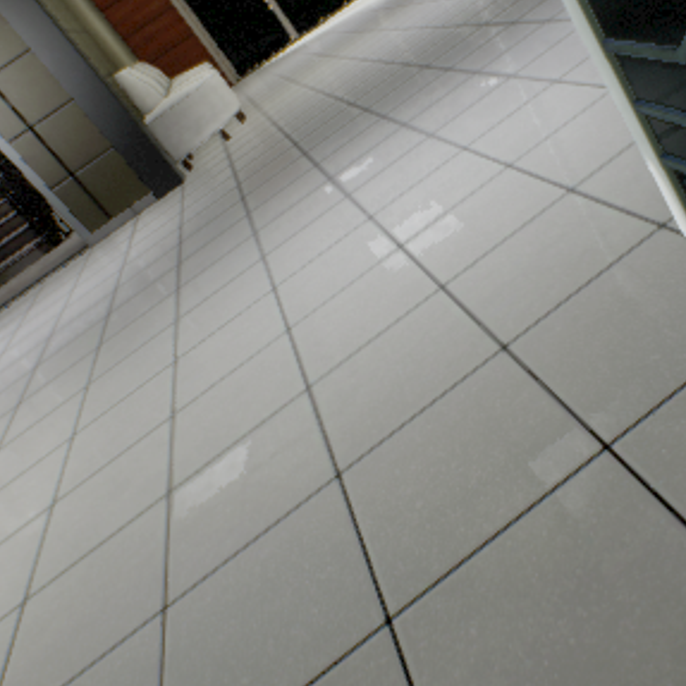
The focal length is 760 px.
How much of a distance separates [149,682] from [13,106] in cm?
618

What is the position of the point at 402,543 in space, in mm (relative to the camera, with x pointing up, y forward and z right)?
(-387, 1557, 129)

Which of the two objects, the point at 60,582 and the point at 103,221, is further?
the point at 103,221

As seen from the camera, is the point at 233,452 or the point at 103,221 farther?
the point at 103,221

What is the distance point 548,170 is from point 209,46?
11.3 meters

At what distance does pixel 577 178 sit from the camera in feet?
7.54

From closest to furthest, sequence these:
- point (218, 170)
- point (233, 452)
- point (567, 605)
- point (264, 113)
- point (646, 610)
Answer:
point (646, 610) < point (567, 605) < point (233, 452) < point (218, 170) < point (264, 113)

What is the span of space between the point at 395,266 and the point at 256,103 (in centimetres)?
681

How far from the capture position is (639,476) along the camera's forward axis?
1288 mm

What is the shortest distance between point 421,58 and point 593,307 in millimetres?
4043

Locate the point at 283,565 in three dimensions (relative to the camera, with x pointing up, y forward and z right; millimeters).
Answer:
(-471, 1758, -115)

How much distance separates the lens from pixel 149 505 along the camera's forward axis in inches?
94.6

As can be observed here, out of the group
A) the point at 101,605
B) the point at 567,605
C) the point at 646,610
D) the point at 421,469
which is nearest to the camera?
the point at 646,610

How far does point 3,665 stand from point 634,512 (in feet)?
5.69

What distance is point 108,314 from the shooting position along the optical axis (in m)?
4.73

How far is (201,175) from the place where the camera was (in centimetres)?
692

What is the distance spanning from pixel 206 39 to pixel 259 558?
39.9 feet

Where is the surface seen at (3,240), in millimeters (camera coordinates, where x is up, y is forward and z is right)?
(1242, 9271, -3805)

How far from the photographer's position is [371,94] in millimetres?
5306

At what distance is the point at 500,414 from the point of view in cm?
166

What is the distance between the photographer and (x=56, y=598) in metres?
2.32

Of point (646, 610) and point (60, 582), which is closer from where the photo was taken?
point (646, 610)

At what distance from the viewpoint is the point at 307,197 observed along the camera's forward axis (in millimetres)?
4118
